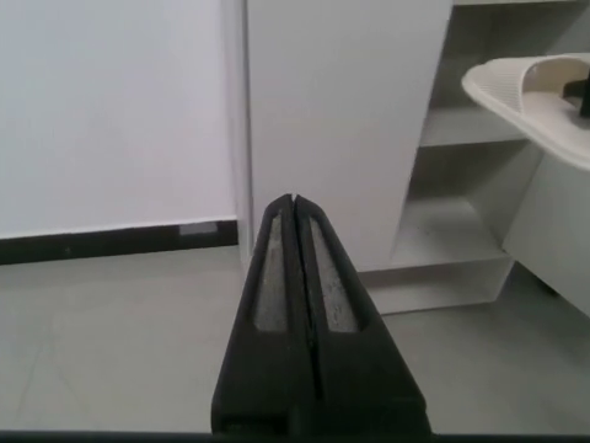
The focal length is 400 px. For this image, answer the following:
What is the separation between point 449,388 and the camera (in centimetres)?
64.5

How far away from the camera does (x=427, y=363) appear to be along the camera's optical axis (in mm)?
676

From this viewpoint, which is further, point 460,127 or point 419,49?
point 460,127

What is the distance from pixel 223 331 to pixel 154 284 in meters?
0.172

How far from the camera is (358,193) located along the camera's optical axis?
550mm

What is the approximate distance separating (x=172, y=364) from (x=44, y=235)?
367 mm

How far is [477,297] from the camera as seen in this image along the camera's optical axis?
785 mm

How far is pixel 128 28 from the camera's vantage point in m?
0.582

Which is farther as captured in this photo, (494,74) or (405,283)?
(405,283)

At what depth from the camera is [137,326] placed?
2.215ft

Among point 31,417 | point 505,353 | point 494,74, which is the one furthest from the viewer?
point 505,353

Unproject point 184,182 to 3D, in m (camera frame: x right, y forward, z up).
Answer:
(-0.209, 0.742, 0.074)

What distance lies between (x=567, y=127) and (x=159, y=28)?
54.2 cm

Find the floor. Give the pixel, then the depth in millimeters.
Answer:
(52, 357), 621 millimeters

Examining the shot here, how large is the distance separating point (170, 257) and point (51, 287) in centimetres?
23.0

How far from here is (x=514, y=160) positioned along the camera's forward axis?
658 mm

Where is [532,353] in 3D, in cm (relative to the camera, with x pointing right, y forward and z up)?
(40.6, 70.9, -22.7)

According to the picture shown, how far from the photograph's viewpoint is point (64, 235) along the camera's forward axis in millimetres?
738
